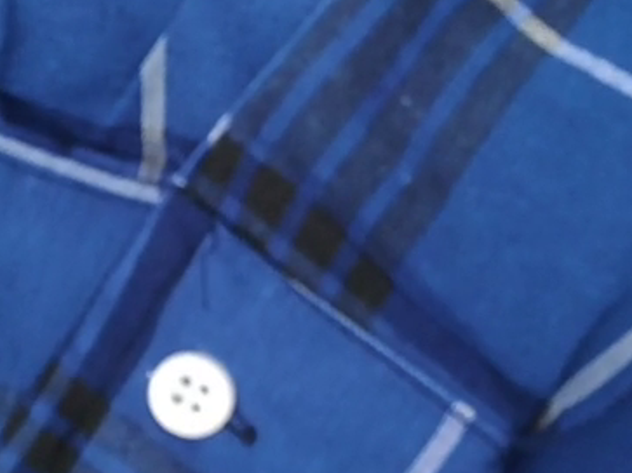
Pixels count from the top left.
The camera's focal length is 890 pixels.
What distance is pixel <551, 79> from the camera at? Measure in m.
The camera is 0.132 m from pixel <551, 79>.
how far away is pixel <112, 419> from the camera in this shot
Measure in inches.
Close to 5.6 in.
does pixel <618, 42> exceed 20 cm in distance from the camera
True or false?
False.
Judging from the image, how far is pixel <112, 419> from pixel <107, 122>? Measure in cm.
That's roughly 5.0 cm.
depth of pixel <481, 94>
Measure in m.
About 0.133 m from the camera.
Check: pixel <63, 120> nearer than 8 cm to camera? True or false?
False.
